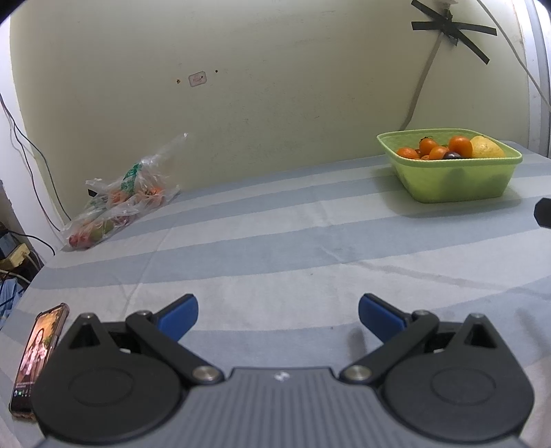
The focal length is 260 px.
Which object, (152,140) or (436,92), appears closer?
(436,92)

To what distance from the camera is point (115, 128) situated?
0.448m

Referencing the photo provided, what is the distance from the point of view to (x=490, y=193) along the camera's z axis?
0.745 feet

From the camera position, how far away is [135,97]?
0.413 m

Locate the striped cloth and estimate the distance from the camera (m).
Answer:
[275,241], 0.269 m

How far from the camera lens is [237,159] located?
49.1 cm

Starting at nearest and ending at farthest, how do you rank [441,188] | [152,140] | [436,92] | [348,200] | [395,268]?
[395,268] < [441,188] < [348,200] < [436,92] < [152,140]

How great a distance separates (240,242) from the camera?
282 millimetres

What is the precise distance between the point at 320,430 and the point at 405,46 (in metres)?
0.544

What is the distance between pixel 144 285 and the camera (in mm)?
253

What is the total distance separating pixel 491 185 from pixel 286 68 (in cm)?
37.7

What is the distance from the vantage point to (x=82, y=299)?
0.254 m

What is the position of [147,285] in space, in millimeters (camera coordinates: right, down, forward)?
(-149, 53, 253)

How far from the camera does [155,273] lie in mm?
269

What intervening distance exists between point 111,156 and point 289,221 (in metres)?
0.479

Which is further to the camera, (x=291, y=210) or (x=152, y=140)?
(x=152, y=140)

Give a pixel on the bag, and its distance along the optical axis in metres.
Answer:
(121,196), 0.451 metres

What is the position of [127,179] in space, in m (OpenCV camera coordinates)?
(-0.317, -0.119, 0.450)

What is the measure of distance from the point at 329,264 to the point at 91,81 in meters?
0.626
